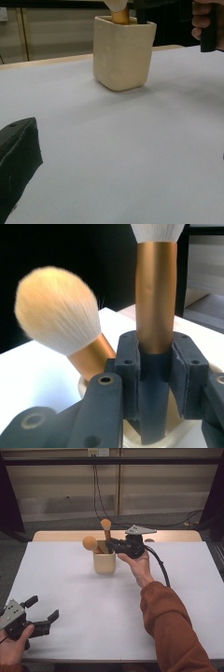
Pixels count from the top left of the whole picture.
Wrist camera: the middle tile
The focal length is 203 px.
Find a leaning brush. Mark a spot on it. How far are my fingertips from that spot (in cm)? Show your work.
Where the fingertips would meet: pixel (151, 347), depth ~ 11.2 cm
Leaning brush: pixel (59, 317), depth ~ 10.7 cm
Ahead = object depth - fingertip depth = 10.7 - 11.2 = -0.5 cm
Right of the fingertips ~ -4.9 cm
Down from the fingertips ~ -1.6 cm
Distance = sqrt(ahead**2 + right**2 + down**2) = sqrt((-0.5)**2 + (-4.9)**2 + (-1.6)**2) = 5.2 cm
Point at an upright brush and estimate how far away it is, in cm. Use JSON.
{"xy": [154, 294], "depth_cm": 6.9}
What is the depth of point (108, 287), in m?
0.81
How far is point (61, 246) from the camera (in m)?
0.63
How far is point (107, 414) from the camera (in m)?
0.05
